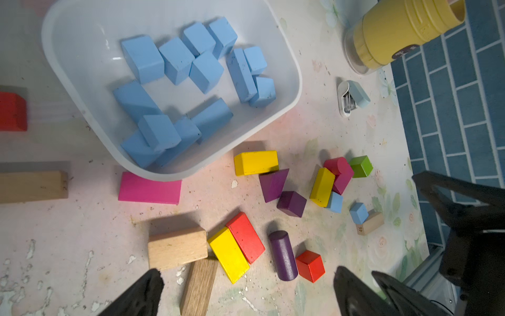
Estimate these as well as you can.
Prompt: On the horizontal interval spanning the centers of the blue block @ <144, 59> and the yellow rectangular brick @ <223, 244>, which end, right or left, is the yellow rectangular brick @ <223, 244> at?
Response: Right

Prompt: Name the side of the red cube @ <309, 260> where the yellow rectangular brick @ <223, 244> is, right or left.
Response: Left

Prompt: If someone named the wrong side of the blue block @ <144, 59> for the purple wooden cylinder @ <283, 253> from the camera's view, which side would the error say: right or left?
Response: Left

Prompt: If objects in the photo were listed from top to bottom, which of the blue block @ <144, 59> or the yellow rectangular brick @ <223, 244> would come earlier?
Response: The blue block

